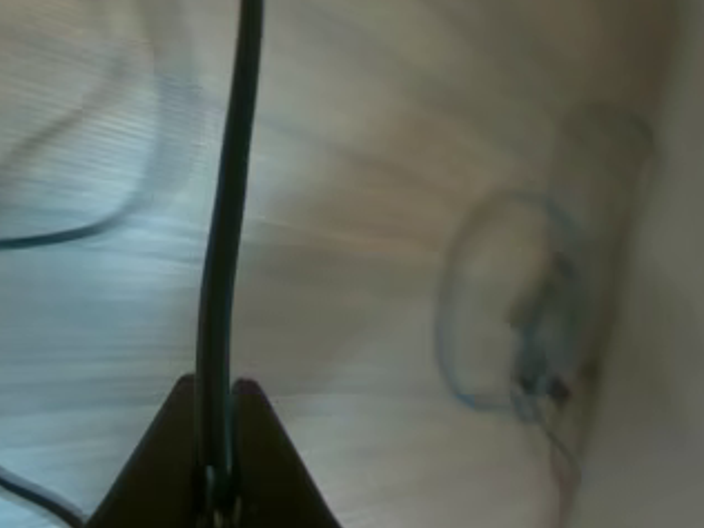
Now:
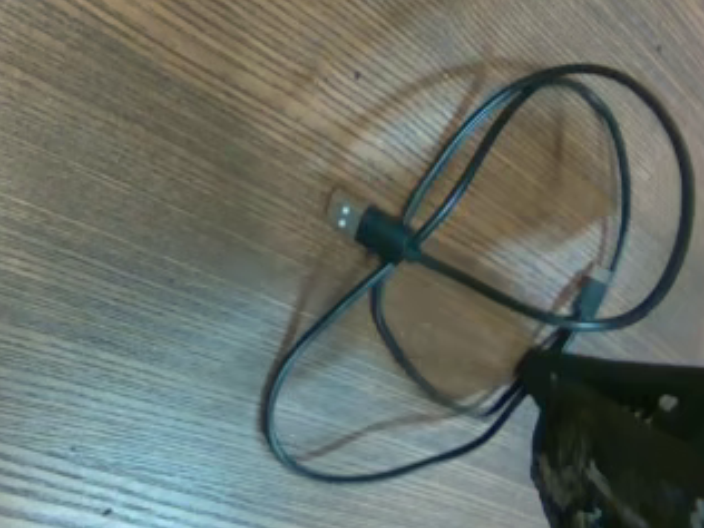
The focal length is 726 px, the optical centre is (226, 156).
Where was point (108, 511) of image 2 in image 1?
out of view
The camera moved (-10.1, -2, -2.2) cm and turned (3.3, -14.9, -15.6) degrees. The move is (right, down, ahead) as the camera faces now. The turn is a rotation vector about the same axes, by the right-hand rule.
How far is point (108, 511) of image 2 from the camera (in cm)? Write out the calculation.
Same point in image 1: out of view, so can't triangulate
Depth: about 23.7 cm
